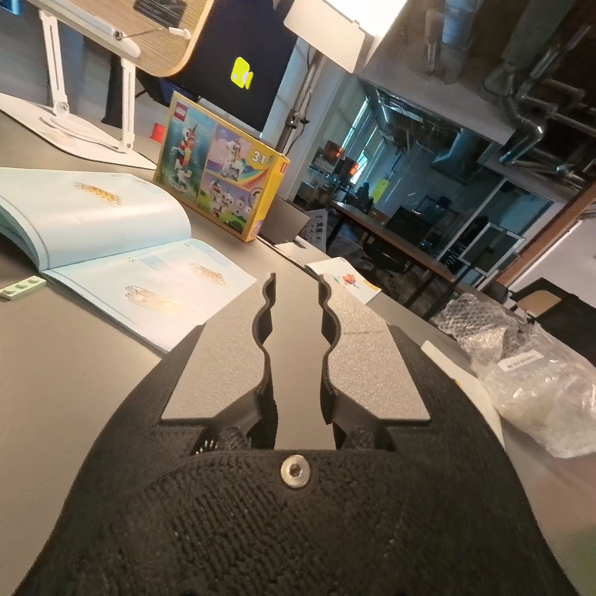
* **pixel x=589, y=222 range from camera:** 488.6 cm
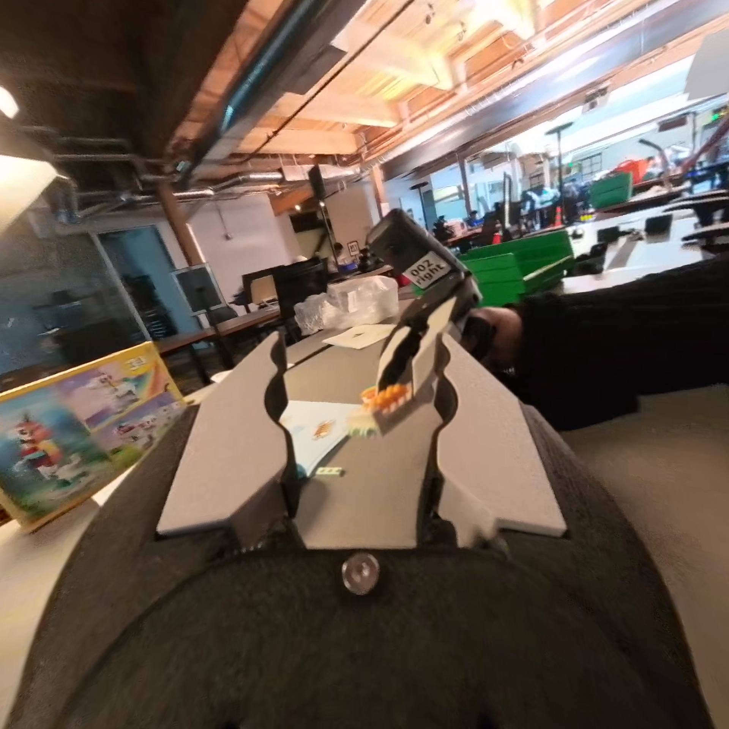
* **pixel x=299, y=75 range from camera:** 291.6 cm
